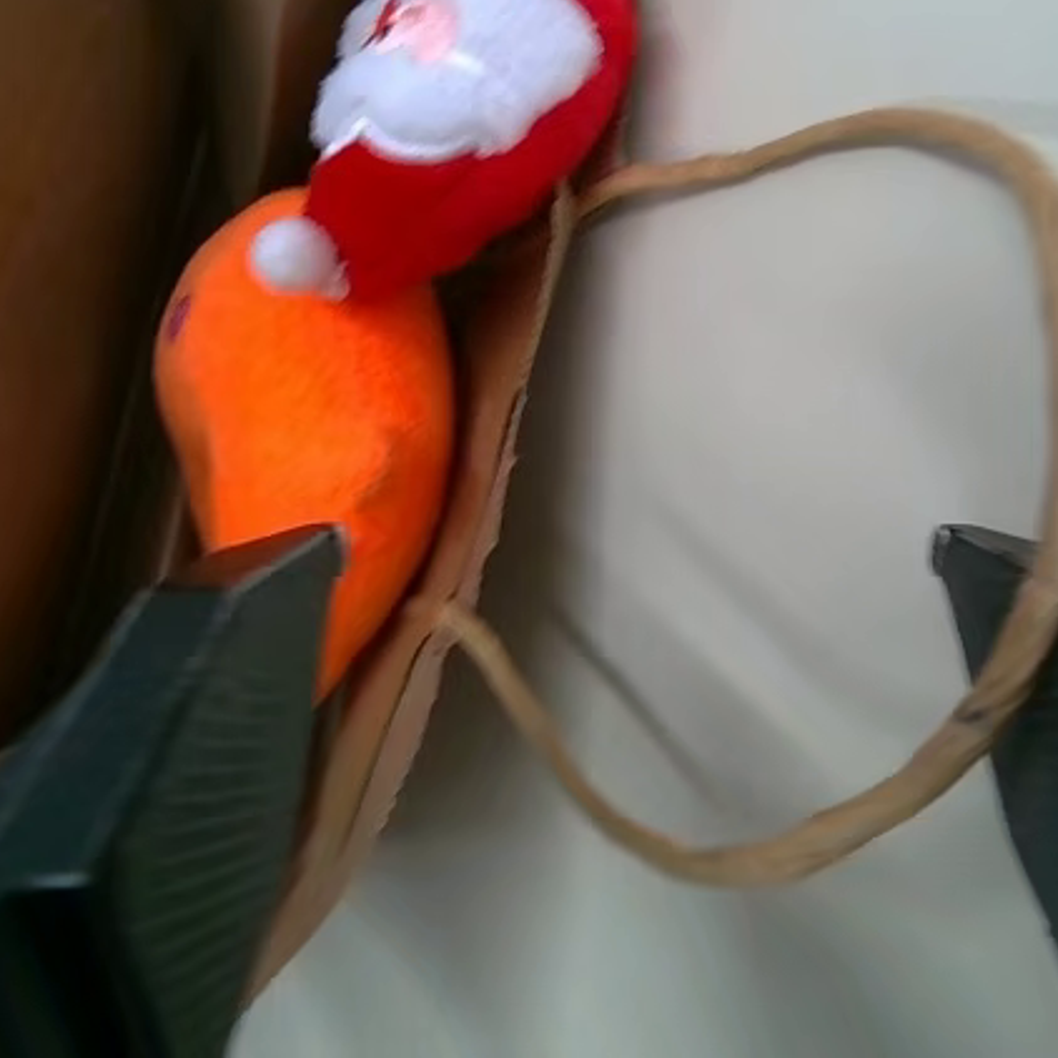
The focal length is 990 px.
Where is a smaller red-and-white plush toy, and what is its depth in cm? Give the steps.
Pixel: (487, 41)
Edge pixels: (339, 58), (568, 172)
Apparent size = √((568 - 339)² + (172 - 58)²) = 256 px
Physical size ≈ 3.9 cm
Depth = focal length × physical size / apparent size = 990 × 3.9 / 256 = 15.1 cm
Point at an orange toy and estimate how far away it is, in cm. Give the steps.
Pixel: (304, 404)
Edge pixels: (195, 518), (444, 332)
Apparent size = √((444 - 195)² + (518 - 332)²) = 311 px
Physical size ≈ 4.9 cm
Depth = focal length × physical size / apparent size = 990 × 4.9 / 311 = 15.6 cm
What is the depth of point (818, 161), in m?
0.14
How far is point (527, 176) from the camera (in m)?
0.15
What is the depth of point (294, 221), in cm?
15.2
